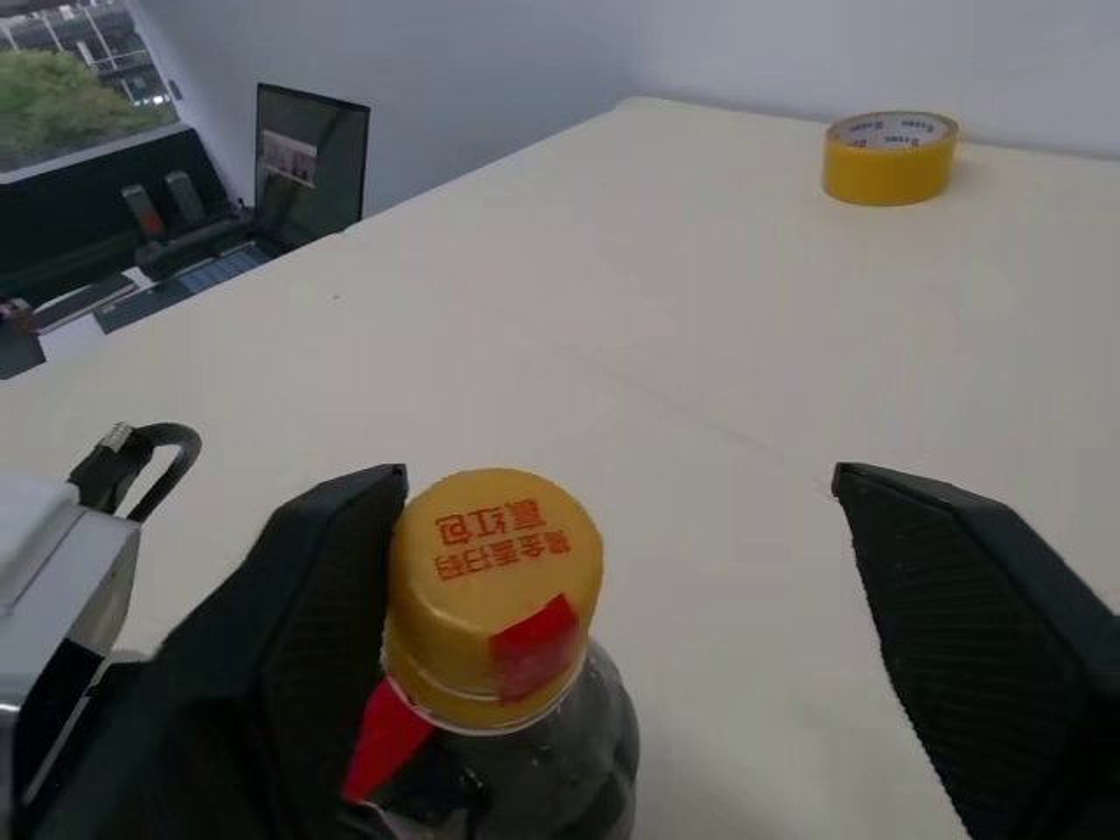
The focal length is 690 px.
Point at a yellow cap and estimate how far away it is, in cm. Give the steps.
Position in the image: (496, 552)
Opposite edges: (485, 727), (502, 470)
Size in pixels = √((502 − 485)² + (727 − 470)²) = 258 px
Physical size ≈ 3.6 cm
Depth = focal length × physical size ÷ size in pixels = 690 × 3.6 ÷ 258 = 9.6 cm
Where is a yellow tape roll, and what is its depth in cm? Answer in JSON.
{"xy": [888, 158], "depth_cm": 45.4}
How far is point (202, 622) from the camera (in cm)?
6.3
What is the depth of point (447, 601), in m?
0.086
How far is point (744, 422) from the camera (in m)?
0.330
